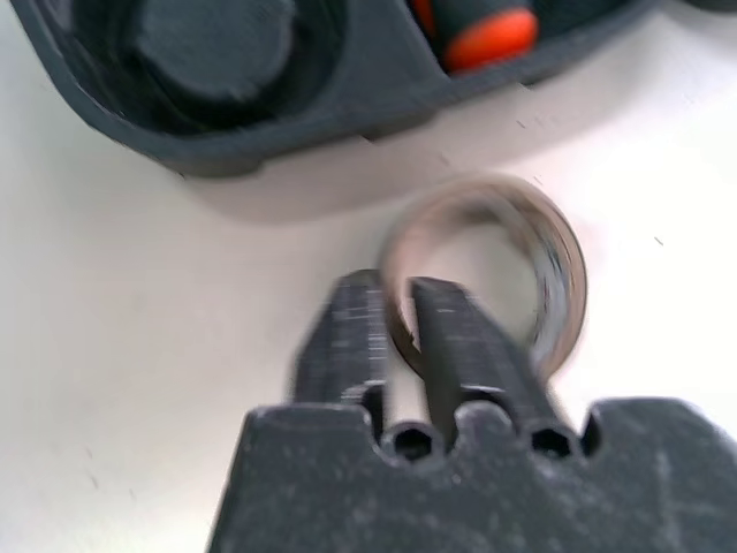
Of the small tape roll at column 483, row 270 and the surface at column 126, row 141, the one with the larger depth is the small tape roll at column 483, row 270.
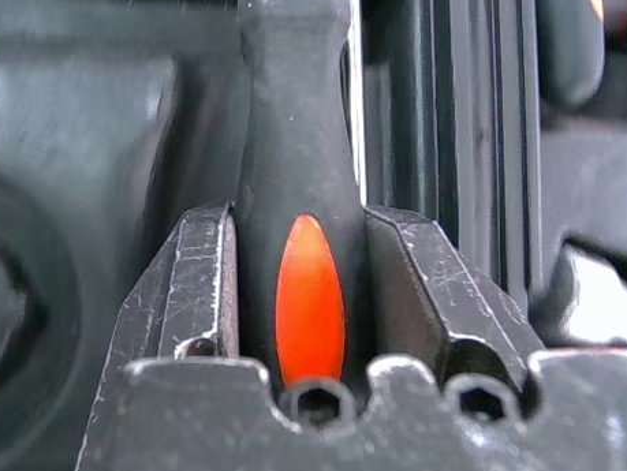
Of the surface at column 59, row 146 and the surface at column 410, row 7, the one with the larger depth is the surface at column 410, row 7.
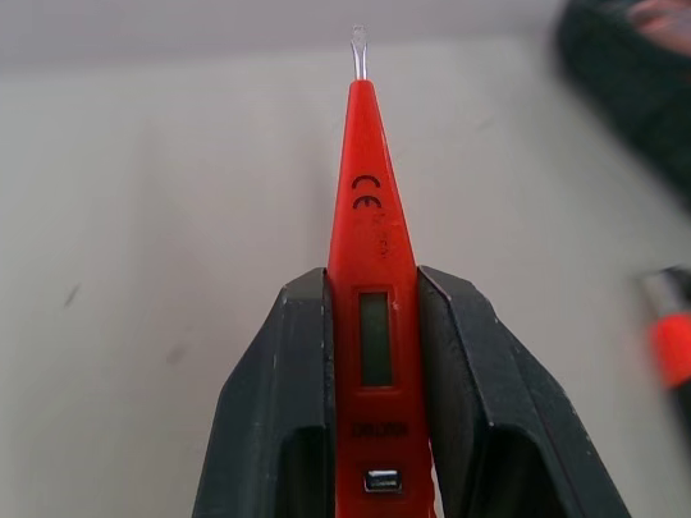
Of the orange screwdriver at column 369, row 335 and the surface at column 690, row 347, the one with the larger depth is the surface at column 690, row 347.
